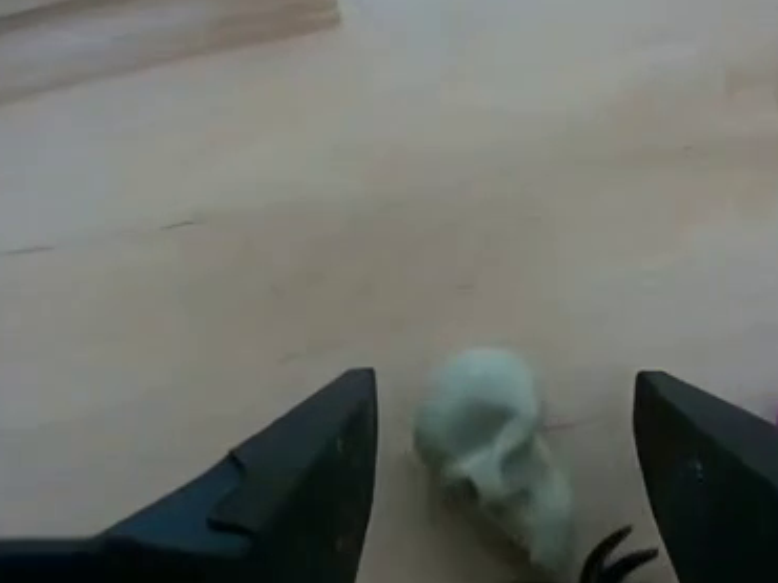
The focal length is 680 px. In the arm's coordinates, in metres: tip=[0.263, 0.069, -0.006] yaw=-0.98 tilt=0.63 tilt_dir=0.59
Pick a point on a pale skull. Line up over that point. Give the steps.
Pale skull: pixel (498, 454)
Going straight down, the gripper lands at: (509, 399)
Gap right in the image ≈ -0.002 m
Gap up in the image ≈ -0.008 m
Image right, in the arm's axes = (cos(yaw), sin(yaw)) = (cos(-0.98), sin(-0.98)) = (0.557, -0.830)
Image up, in the arm's axes = (-sin(yaw), cos(yaw)) = (0.830, 0.557)
Move = gap right × image right + gap up × image up = -0.002 × (0.557, -0.830) + (-0.008) × (0.830, 0.557) = (-0.008, -0.003) m
New position = tip + move = (0.263, 0.069) + (-0.008, -0.003) = (0.255, 0.066) m
Distance to move = √((-0.008)² + (-0.003)²) = 0.009 m
Lined up before moving (within 0.02 m)? 0.009 < 0.02, so yes
